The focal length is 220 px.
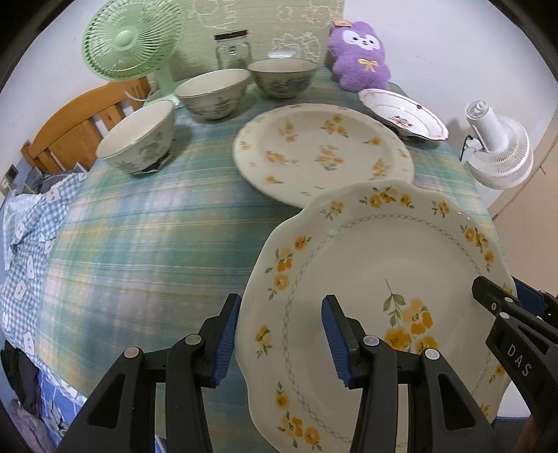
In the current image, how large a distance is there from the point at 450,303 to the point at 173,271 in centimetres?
24.3

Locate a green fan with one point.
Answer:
[129,38]

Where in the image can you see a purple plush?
(361,52)

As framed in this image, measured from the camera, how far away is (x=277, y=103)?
328 millimetres

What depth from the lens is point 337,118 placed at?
0.849ft

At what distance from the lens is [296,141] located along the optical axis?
25.6 cm

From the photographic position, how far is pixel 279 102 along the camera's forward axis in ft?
1.083

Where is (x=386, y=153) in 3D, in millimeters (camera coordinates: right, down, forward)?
(127, -108, 221)

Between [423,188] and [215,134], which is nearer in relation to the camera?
[423,188]

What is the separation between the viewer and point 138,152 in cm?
19.3

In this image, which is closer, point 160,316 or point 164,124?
point 160,316

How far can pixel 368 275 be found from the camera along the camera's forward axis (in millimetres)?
139

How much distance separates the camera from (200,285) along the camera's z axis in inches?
7.10

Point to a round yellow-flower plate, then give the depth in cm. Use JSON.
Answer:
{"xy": [314, 150], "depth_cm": 25.0}

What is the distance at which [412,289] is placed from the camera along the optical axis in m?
0.133

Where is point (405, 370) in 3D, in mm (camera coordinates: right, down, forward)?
(47, 48, 60)

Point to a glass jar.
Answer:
(233, 48)

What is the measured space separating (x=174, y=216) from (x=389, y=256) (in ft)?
0.704

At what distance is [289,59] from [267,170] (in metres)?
0.324

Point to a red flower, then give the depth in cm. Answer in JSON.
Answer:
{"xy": [402, 122], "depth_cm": 29.8}

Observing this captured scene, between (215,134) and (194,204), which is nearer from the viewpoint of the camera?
(194,204)

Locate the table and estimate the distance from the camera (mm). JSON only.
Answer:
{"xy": [146, 237], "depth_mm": 205}

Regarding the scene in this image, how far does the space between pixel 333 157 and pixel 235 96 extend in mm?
176
